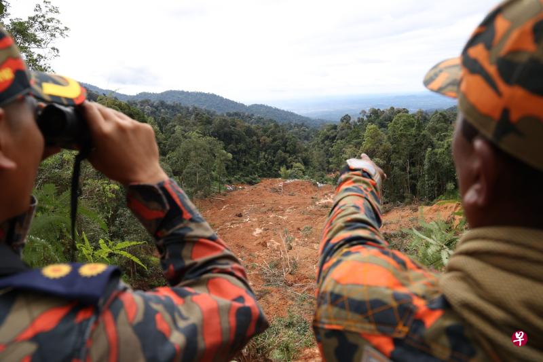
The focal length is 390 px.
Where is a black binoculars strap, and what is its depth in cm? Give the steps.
Location: (75, 195)
Opposite edges: (71, 260), (82, 147)
Apparent size = √((82 - 71)² + (260 - 147)²) = 114 px
Actual size ≈ 22.0 cm
Depth = focal length × actual size / apparent size = 390 × 22.0 / 114 = 75.3 cm
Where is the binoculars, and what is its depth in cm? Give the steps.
Location: (64, 127)
Opposite edges: (39, 112), (89, 143)
Apparent size = √((89 - 39)² + (143 - 112)²) = 59 px
Actual size ≈ 11.0 cm
Depth = focal length × actual size / apparent size = 390 × 11.0 / 59 = 72.7 cm
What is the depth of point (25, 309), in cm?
62.9
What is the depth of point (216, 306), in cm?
68.0
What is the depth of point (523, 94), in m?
0.622
